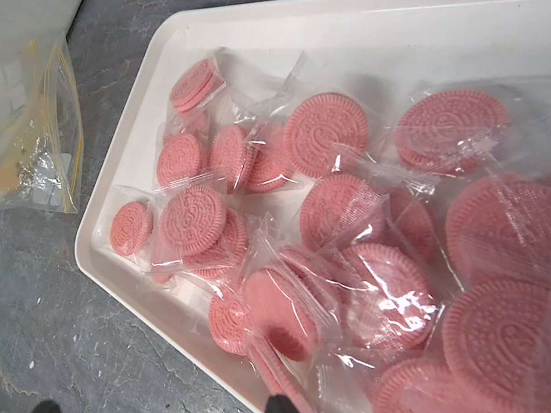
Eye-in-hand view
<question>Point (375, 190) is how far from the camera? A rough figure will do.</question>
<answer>Roughly 21 cm</answer>
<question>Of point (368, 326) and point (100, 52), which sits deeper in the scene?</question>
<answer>Point (100, 52)</answer>
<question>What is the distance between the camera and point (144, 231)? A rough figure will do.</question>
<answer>Roughly 30 cm</answer>
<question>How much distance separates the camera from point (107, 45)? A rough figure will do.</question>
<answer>Roughly 43 cm</answer>
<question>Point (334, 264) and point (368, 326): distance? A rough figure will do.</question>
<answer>Roughly 3 cm</answer>
